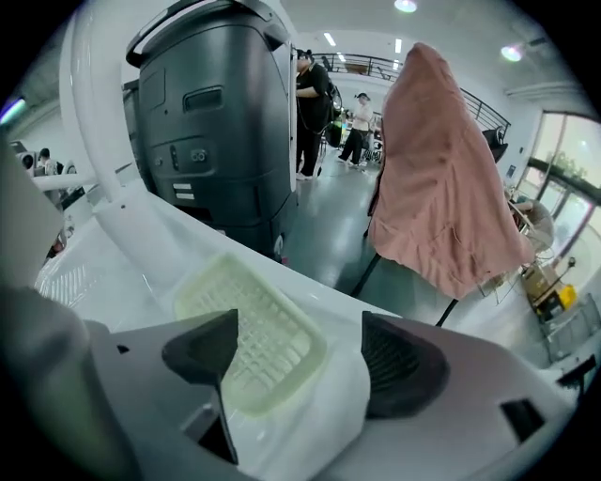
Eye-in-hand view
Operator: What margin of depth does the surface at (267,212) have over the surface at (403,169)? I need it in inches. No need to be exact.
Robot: 6 inches.
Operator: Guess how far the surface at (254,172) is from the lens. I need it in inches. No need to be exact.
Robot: 16 inches.
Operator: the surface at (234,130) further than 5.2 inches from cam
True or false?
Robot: True.
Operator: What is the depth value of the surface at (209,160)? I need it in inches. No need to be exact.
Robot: 13 inches.
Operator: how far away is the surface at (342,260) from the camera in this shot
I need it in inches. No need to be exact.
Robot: 32 inches.
